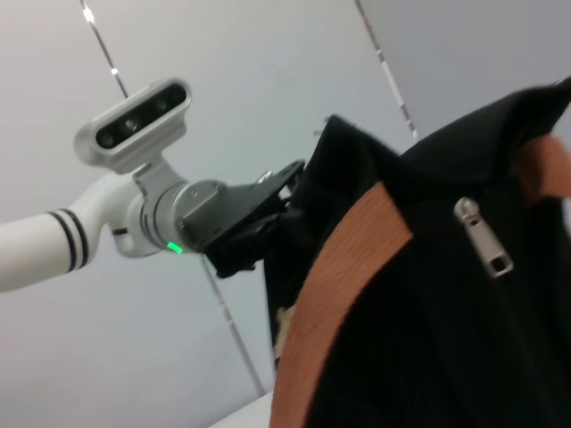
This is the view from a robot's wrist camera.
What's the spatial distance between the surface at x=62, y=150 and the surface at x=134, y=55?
17.8 centimetres
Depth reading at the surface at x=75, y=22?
80.4 centimetres
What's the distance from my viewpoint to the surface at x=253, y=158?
86.4 centimetres
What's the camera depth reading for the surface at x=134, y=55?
82.2 centimetres
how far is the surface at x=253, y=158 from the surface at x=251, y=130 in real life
4.5 centimetres
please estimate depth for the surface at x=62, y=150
78.7 centimetres
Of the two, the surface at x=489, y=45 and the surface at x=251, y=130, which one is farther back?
the surface at x=251, y=130
